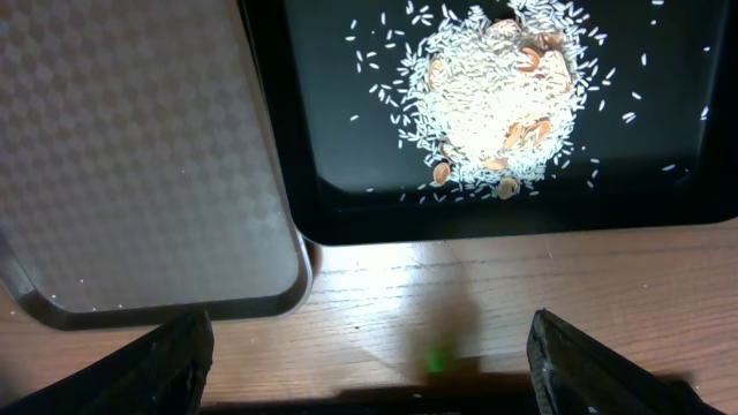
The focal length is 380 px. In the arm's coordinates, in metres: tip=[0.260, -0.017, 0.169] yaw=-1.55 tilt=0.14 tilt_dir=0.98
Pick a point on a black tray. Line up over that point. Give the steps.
Black tray: at (341, 157)
Spot straight below the gripper: (396, 168)
Gap right in the picture ≈ -0.039 m
Gap up in the picture ≈ 0.007 m
Picture right, in the arm's axes = (cos(yaw), sin(yaw)) = (cos(-1.55), sin(-1.55)) = (0.021, -1.000)
Picture up, in the arm's axes = (-sin(yaw), cos(yaw)) = (1.000, 0.021)
Move = gap right × picture right + gap up × picture up = -0.039 × (0.021, -1.000) + 0.007 × (1.000, 0.021) = (0.006, 0.039) m
Target = tip + move = (0.260, -0.017) + (0.006, 0.039) = (0.266, 0.022) m
Distance to move = √(0.006² + 0.039²) = 0.039 m
Already lined up (within 0.02 m)? 0.039 ≥ 0.02, so no
